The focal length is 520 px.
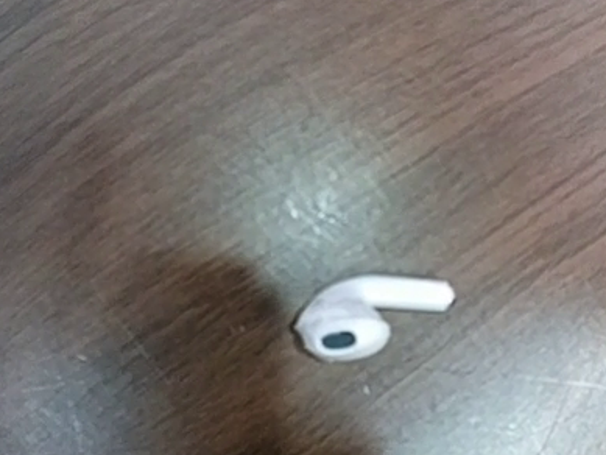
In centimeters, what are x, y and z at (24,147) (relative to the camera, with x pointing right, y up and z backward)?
(-6.2, 1.8, -10.5)

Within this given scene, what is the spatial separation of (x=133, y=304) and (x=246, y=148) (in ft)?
0.129

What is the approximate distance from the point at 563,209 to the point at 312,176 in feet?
0.196

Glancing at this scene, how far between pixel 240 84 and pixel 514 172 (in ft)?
0.211

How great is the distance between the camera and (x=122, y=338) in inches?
4.03

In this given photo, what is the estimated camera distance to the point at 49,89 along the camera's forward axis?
107 millimetres

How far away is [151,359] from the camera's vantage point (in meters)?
0.102

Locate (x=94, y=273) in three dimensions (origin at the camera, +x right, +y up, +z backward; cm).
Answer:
(-4.4, -0.9, -10.3)

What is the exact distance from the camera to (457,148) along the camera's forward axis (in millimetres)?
113

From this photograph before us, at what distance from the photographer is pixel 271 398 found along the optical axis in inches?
4.07

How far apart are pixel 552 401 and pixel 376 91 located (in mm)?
83

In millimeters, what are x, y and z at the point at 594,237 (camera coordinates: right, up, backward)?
(70, -1, -113)

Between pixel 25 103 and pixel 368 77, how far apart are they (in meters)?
0.077

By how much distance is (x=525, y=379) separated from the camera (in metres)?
0.108

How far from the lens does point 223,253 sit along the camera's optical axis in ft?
0.347

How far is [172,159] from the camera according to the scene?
107 mm

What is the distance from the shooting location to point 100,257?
10.4 centimetres

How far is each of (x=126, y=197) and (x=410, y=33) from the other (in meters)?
0.072
